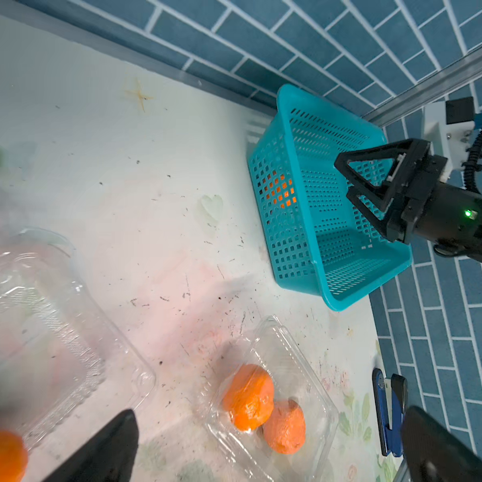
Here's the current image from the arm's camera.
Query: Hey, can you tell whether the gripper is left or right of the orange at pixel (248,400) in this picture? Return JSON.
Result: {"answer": "right"}
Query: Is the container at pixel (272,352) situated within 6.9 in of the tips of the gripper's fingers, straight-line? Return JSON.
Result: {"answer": false}
